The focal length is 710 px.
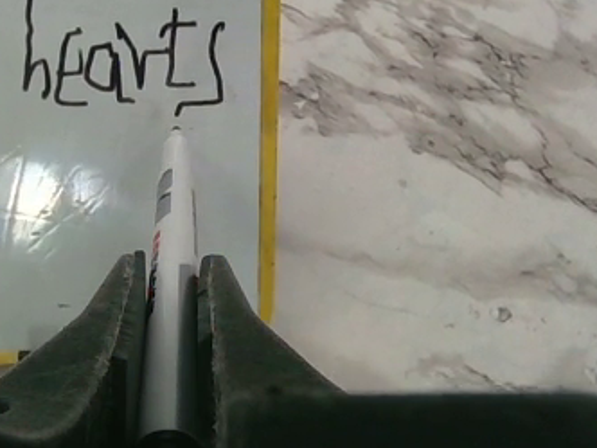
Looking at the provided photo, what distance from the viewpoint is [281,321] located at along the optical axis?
0.30 meters

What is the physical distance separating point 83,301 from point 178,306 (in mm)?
139

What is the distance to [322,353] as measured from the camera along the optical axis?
0.987 feet

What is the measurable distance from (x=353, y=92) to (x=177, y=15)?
16.5cm

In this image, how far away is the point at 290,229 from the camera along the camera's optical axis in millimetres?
325

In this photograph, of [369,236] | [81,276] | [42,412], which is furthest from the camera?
[369,236]

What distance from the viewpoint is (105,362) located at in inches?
3.46

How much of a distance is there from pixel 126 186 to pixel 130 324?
0.455ft

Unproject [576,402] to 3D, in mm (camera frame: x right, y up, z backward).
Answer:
(14, -9, -37)

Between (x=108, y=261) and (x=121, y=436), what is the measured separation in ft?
0.54

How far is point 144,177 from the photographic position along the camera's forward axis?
0.23 metres

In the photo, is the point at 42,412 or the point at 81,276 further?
the point at 81,276

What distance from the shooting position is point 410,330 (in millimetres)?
311

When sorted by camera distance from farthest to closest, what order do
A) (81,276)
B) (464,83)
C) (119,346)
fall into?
(464,83)
(81,276)
(119,346)

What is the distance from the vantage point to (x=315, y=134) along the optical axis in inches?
13.82

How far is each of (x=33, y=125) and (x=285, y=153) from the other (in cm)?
14.6

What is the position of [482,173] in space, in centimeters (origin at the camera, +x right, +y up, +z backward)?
(8.8, 2.5, -35.3)

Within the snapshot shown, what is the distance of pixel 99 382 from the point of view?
0.267 feet

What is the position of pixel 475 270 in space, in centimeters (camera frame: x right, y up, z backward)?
(7.8, -2.0, -32.8)

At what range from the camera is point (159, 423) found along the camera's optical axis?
0.10 metres

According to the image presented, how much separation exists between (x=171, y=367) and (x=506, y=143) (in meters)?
0.29

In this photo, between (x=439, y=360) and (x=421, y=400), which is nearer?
(x=421, y=400)

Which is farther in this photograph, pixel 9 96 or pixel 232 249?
pixel 232 249
